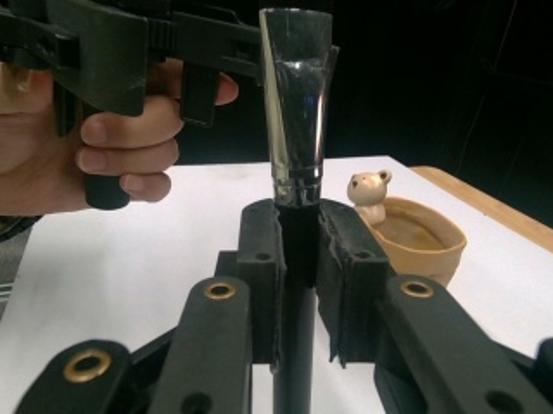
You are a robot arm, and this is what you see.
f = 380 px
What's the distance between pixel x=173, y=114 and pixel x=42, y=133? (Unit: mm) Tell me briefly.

From pixel x=173, y=114 to pixel x=42, y=133 it is 74 millimetres.

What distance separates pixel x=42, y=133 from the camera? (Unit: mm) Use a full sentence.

Seen from the camera, pixel x=42, y=133 lies at a depth of 197 millimetres.

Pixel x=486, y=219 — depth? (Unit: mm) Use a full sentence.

The distance from the camera to pixel x=486, y=219 comes out to 455 millimetres.

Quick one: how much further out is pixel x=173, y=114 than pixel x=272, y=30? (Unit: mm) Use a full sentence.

The depth offset of pixel x=173, y=114 relative to pixel x=272, y=30 is 121 millimetres.

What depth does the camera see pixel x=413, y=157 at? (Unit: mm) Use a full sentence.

Seen from the camera, pixel x=413, y=157 lies at a depth of 1405 millimetres.

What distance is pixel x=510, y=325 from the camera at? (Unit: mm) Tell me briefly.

The picture puts pixel x=510, y=325 at a depth of 296 millimetres.

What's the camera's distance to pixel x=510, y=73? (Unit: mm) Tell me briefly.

The camera depth at pixel x=510, y=73 is 1272 millimetres.

